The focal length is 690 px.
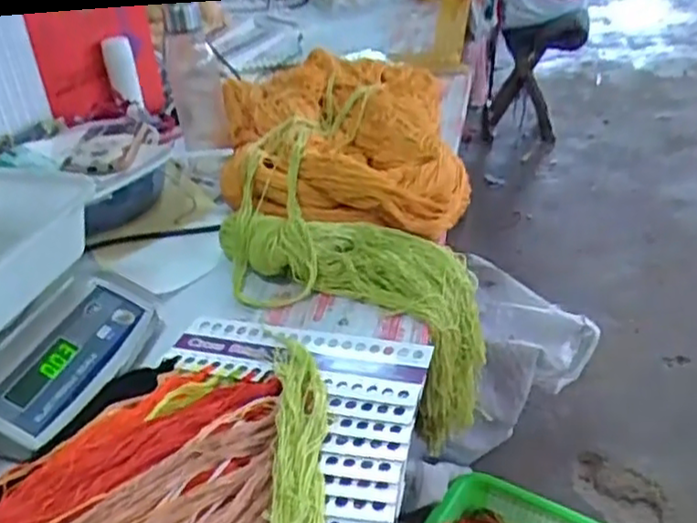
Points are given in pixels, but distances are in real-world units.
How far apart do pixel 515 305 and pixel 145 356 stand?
0.68 m

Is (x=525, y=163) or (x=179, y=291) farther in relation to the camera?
(x=525, y=163)

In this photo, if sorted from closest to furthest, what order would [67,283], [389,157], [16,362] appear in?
[16,362] < [67,283] < [389,157]

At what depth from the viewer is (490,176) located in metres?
2.25

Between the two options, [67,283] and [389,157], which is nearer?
[67,283]

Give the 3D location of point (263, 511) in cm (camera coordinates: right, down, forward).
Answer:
(-6.0, 17.5, 48.1)

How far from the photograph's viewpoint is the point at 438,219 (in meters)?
0.77

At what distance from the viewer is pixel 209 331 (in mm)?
673

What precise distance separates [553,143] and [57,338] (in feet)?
6.80

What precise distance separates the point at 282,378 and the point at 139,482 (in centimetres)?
15.0

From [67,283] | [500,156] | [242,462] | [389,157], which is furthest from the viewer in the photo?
[500,156]

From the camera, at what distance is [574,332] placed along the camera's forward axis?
44.36 inches

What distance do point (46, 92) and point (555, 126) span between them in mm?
1845

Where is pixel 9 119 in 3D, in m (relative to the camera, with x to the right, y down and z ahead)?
(-0.463, -0.194, 0.927)

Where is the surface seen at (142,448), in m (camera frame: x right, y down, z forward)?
(-0.155, 0.141, 0.514)

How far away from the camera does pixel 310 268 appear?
0.70 m

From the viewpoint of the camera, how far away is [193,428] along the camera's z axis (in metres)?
0.53

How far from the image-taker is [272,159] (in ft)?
2.72

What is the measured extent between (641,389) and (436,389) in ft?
3.02

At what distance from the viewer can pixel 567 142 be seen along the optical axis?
228.5 centimetres

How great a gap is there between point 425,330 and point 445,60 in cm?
61.2

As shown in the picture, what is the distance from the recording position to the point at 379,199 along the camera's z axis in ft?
2.44
